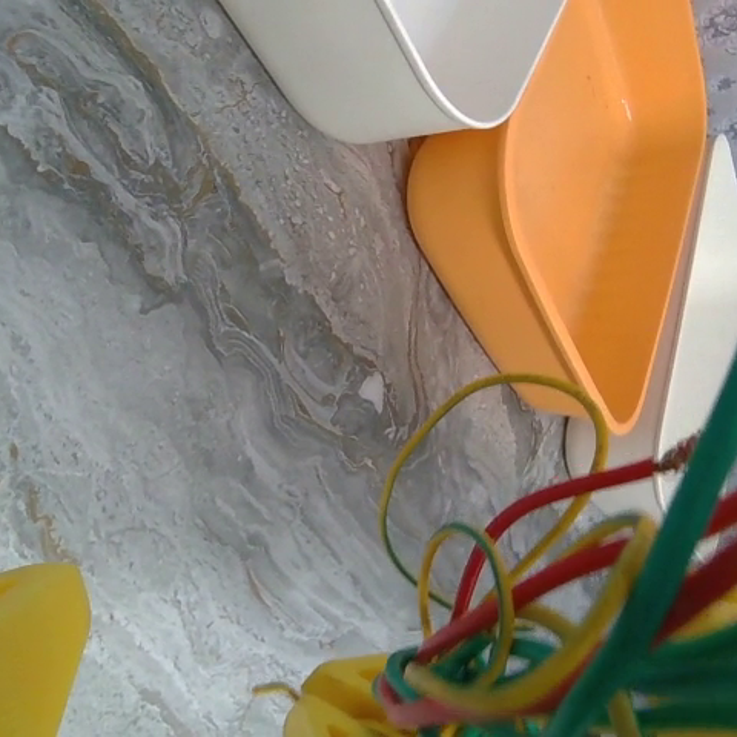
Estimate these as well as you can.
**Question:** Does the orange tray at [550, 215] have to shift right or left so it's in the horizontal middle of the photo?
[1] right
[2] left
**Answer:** 2

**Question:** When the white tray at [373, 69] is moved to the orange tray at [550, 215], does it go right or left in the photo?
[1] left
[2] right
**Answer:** 2

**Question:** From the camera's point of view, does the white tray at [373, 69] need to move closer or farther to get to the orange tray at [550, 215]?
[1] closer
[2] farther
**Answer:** 2

